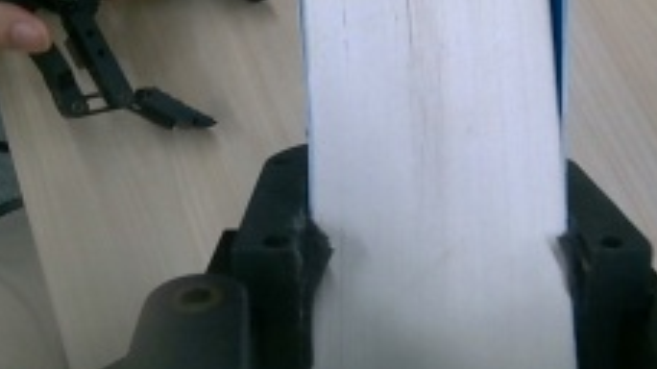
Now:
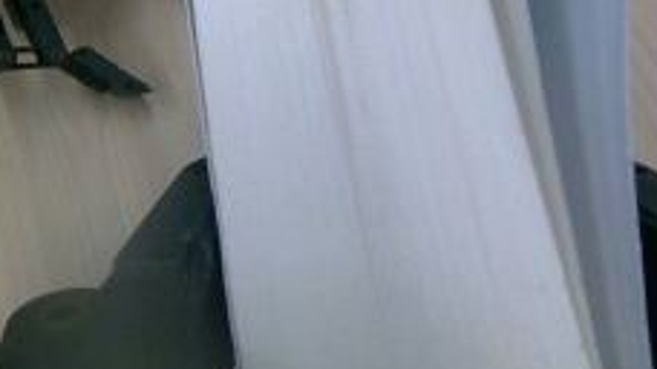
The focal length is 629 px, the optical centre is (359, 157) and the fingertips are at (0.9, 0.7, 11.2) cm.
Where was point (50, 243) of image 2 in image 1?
[129, 268]
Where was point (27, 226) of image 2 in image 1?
[107, 259]
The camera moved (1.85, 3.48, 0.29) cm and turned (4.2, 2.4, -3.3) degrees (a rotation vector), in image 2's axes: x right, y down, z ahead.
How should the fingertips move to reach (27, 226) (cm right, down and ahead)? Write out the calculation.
Same point in image 1: (107, 259)
Lens distortion: small
Without the rotation = (107, 259) rotated by (-4.2, -2.4, 3.3) degrees = (65, 293)
Shift in y = 293 - 226 = 67 px
Pixels from centre = 293 - 157 = 136 px
Depth = (focal length * move down - pixels from centre * move ahead) / shift = (629 * 3.48 - 136 * 0.29) / 67 = (2188.92 - 39.44) / 67 = 2149.48 / 67 = 32.1 cm
Right of the camera ≈ -17.1 cm
Down from the camera ≈ 3.6 cm
Offset = (right, down, depth) - fingertips = (-17.1, 3.6, 32.1) - (0.9, 0.7, 11.2) = (-18.0, 2.9, 20.9) cm
Between the fingers? no
